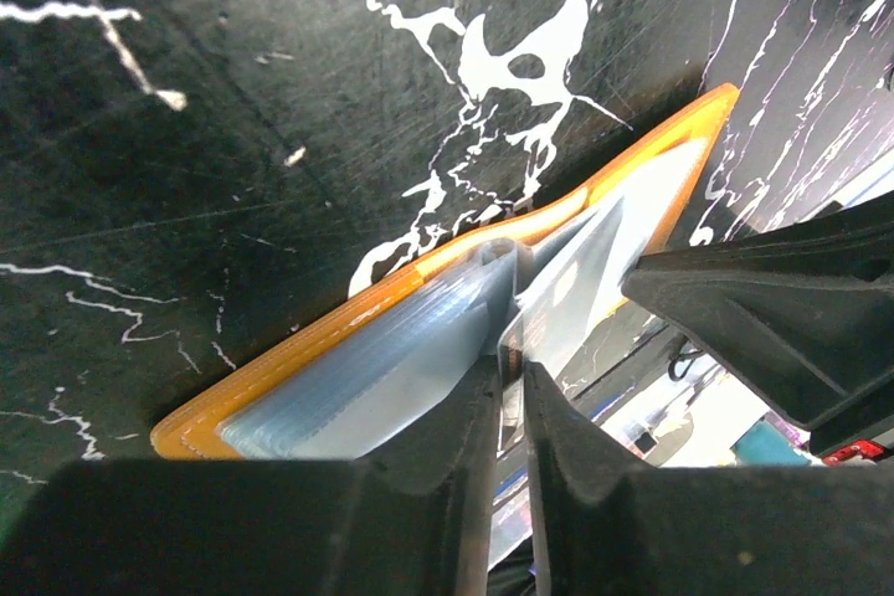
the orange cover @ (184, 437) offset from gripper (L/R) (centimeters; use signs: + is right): -6
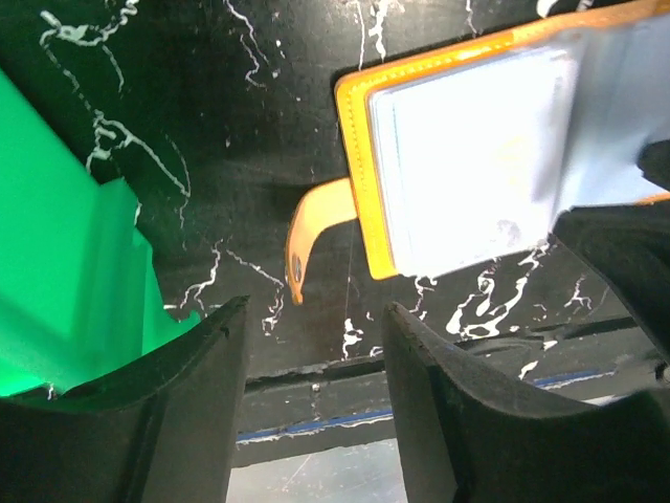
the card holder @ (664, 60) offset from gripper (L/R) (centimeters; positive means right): 12
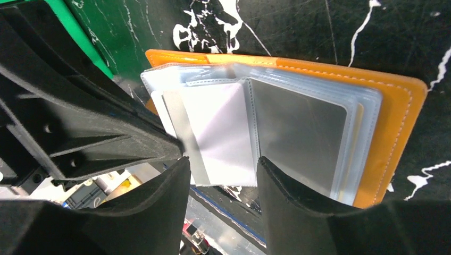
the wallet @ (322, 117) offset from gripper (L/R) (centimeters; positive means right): 5
